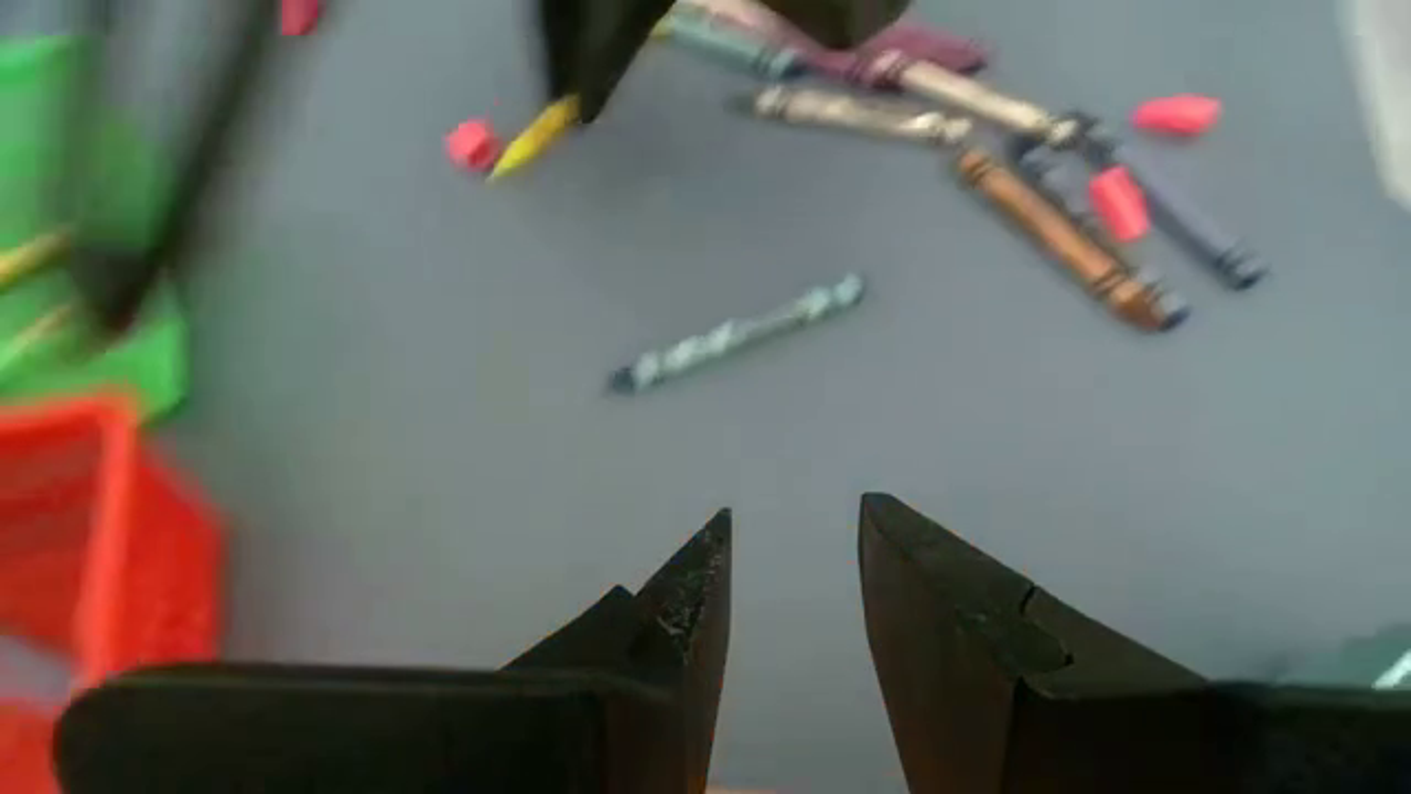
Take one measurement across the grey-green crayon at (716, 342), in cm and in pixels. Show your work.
Physical span: about 9.2 cm
Opposite edges: (610, 385), (862, 285)
Span in the image = sqrt((862 - 610)^2 + (385 - 285)^2) = 271 px
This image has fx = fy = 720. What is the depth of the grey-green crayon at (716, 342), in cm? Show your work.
Distance = focal length * physical span / span in the image = 720 * 9.2 / 271 = 24.4 cm
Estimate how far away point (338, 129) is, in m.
0.27
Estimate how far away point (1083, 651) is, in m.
0.06
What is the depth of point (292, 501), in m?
0.21
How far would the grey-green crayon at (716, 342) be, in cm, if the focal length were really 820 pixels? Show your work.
Distance = focal length * physical span / span in the image = 820 * 9.2 / 271 = 27.8 cm
